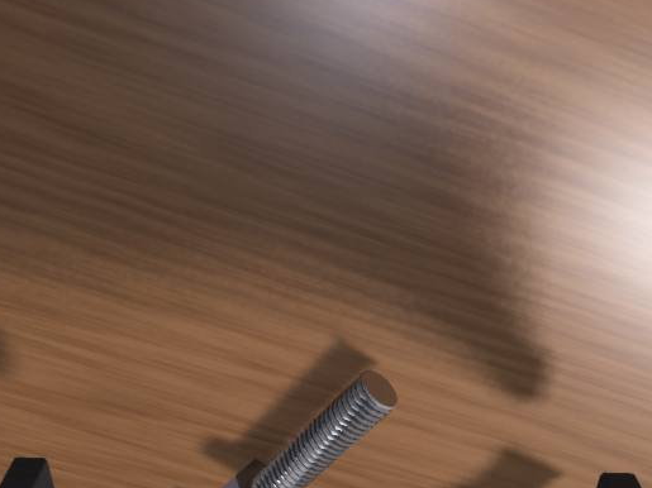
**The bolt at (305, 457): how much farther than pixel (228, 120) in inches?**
approximately 0.8 inches

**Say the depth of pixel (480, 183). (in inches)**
approximately 3.9 inches

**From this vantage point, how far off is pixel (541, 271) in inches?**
approximately 4.2 inches

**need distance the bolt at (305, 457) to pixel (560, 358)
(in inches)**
approximately 1.8 inches

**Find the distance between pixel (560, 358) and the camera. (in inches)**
approximately 4.6 inches

